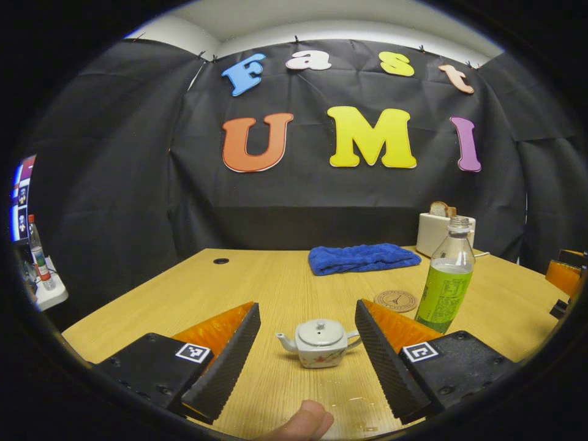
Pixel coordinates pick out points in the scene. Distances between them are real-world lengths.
(1) Quick check: how far is the spot at pixel <207, 115> from the spot at pixel <253, 263>? Use a full sentence.
Solution: A string stretched from the spot at pixel <207, 115> to the spot at pixel <253, 263> would measure 787mm.
(2) Tell me if the spot at pixel <348, 326> is nearer to the camera than 200mm. (yes/no)
Solution: no
(3) Please tell me the depth of the wooden bench near <258, 288> as seen from the camera. Use a full sentence.
Solution: Along the camera's viewing axis, the wooden bench near <258, 288> is 419mm out.
(4) Out of the teapot near <320, 343> and the blue towel near <362, 258>, which one is the farther away? Use a full sentence.
Solution: Checking the teapot near <320, 343> against the blue towel near <362, 258>, the farther from the camera turns out to be the blue towel.
(5) Less than 70mm between the lens and the spot at pixel <206, 335>? (yes/no)
Solution: no
(6) Is the spot at pixel <367, 236> set back farther from the camera than the spot at pixel <364, 267>? (yes/no)
Solution: yes
